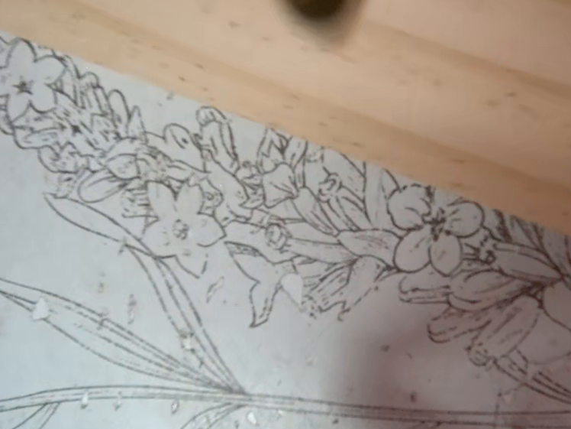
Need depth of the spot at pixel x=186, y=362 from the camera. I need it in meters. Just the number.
0.13
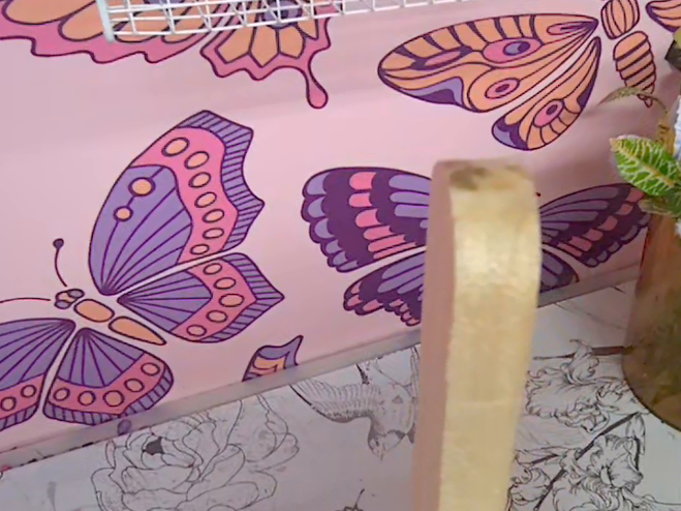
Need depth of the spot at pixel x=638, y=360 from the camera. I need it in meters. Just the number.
0.54
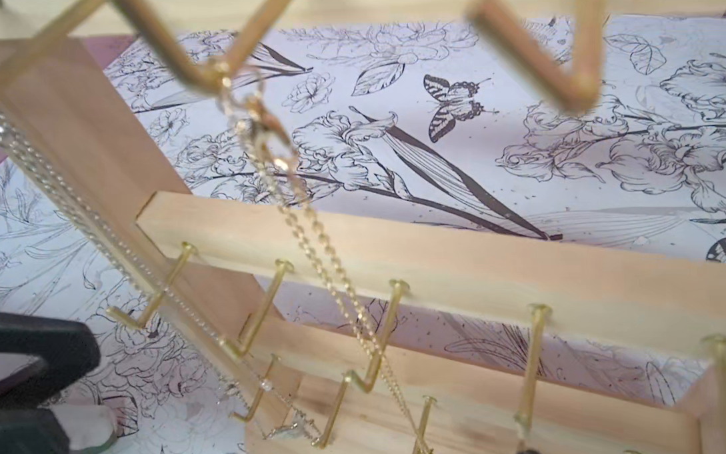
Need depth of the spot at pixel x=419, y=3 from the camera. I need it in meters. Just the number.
0.08
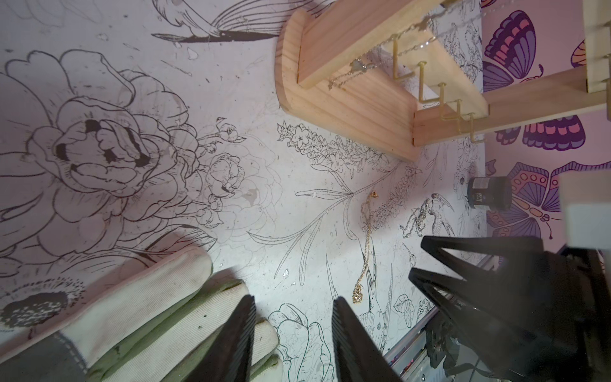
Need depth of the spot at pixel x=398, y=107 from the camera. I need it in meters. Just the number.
0.29
